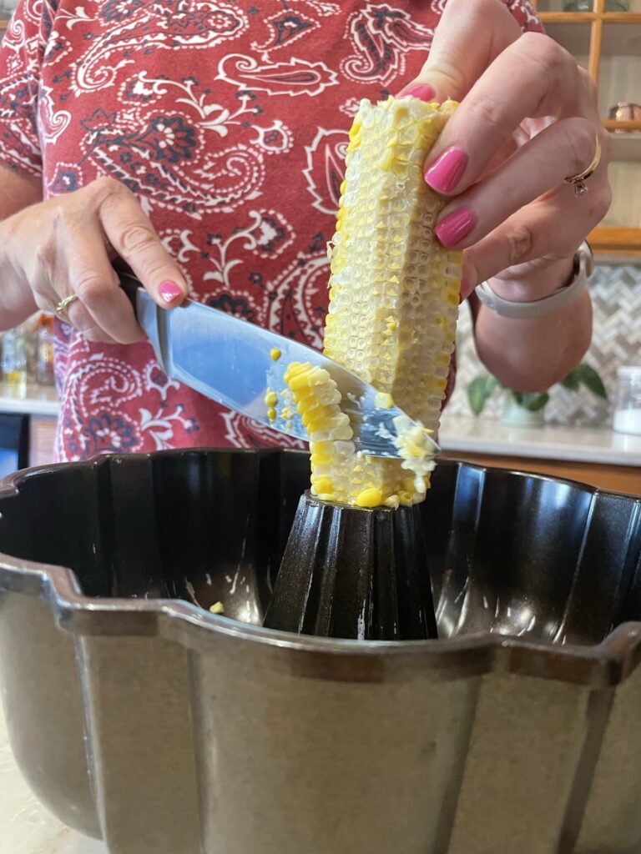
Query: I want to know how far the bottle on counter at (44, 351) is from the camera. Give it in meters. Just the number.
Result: 1.452
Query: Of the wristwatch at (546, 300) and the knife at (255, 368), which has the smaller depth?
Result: knife
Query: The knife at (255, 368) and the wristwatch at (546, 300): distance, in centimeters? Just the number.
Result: 20.2
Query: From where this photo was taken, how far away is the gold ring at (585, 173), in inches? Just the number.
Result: 16.8
